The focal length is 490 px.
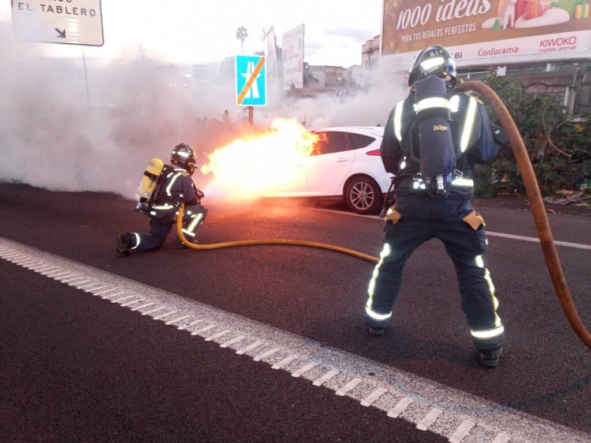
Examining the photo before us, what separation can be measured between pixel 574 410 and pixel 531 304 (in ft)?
5.45

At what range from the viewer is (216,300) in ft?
14.8

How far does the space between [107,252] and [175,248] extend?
2.92 feet

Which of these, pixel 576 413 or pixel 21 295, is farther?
pixel 21 295

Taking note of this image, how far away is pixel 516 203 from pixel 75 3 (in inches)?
461

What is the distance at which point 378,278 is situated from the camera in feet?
11.4

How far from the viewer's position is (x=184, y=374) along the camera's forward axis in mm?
3123

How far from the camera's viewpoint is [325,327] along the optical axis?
3836 mm

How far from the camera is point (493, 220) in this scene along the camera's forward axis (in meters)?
7.95

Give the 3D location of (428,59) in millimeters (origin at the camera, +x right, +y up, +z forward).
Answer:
(886, 1082, 3234)

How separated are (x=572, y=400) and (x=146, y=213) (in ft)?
16.6

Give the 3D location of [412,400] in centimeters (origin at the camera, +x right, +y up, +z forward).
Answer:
(67, -103, 279)

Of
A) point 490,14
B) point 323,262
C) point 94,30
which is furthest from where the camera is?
point 490,14

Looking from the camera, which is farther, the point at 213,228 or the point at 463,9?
the point at 463,9

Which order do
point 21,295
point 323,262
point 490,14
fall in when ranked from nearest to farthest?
point 21,295
point 323,262
point 490,14

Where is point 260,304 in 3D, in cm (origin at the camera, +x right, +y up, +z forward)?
(-31, -75, 435)

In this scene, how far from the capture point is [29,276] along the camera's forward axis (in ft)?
17.5

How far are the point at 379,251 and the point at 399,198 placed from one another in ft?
9.31

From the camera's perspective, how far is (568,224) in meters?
7.45

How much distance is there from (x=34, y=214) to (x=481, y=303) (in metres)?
8.81

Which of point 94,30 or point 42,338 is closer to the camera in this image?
point 42,338

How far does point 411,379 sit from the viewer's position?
3.04 m

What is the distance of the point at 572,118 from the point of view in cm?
1045
